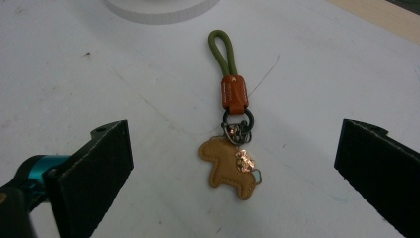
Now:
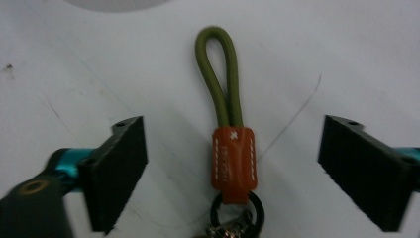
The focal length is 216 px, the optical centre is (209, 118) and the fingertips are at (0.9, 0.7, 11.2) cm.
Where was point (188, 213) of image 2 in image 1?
[208, 126]
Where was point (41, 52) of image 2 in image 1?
[109, 45]
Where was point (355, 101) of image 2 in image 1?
[299, 67]
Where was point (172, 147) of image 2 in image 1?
[196, 92]
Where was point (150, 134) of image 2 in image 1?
[182, 86]
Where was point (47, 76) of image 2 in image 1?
[113, 58]
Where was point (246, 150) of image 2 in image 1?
[241, 86]
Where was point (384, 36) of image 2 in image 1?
[312, 36]
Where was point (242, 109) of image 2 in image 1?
[236, 72]
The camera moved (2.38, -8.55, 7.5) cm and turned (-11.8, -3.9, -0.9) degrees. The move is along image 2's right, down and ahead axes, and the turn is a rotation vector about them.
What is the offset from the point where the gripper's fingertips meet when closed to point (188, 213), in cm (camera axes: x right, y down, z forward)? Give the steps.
Same point in image 1: (208, 126)
Lens distortion: small
Without the rotation = (208, 126) rotated by (11.8, 3.9, 0.9) degrees = (223, 81)
Disparity in y = 81 - 213 = -132 px
Pixels from centre = 81 - 118 = -37 px
Depth = (focal length · move down - pixels from centre · move ahead) / disparity = (216 · (-8.55) - (-37) · 7.5) / (-132) = (-1846.8 - (-277.5)) / (-132) = -1569.3 / (-132) = 11.9 cm
Right of the camera = (x - centre x) · depth / focal length = (188 - 209) · 11.9 / 216 = -1.2 cm
Down from the camera = (y - centre y) · depth / focal length = (213 - 118) · 11.9 / 216 = 5.2 cm
From the fingertips = (right, down, depth) - fingertips = (-1.2, 5.2, 11.9) - (0.9, 0.7, 11.2) = (-2.1, 4.5, 0.7) cm
Between the fingers? no
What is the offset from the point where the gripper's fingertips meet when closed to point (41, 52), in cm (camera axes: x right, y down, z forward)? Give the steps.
Same point in image 1: (109, 45)
Lens distortion: small
Without the rotation = (109, 45) rotated by (11.8, 3.9, 0.9) degrees = (119, -8)
Disparity in x = 119 - 41 = 78 px
Pixels from centre = 119 - 209 = -90 px
Depth = (focal length · move right - pixels from centre · move ahead) / disparity = (216 · 2.38 - (-90) · 7.5) / 78 = (514.08 - (-675)) / 78 = 1189.08 / 78 = 15.2 cm
Right of the camera ≈ -12.0 cm
Down from the camera ≈ -4.8 cm
From the fingertips = (right, down, depth) - fingertips = (-12.0, -4.8, 15.2) - (0.9, 0.7, 11.2) = (-12.9, -5.5, 4.0) cm
Between the fingers? no
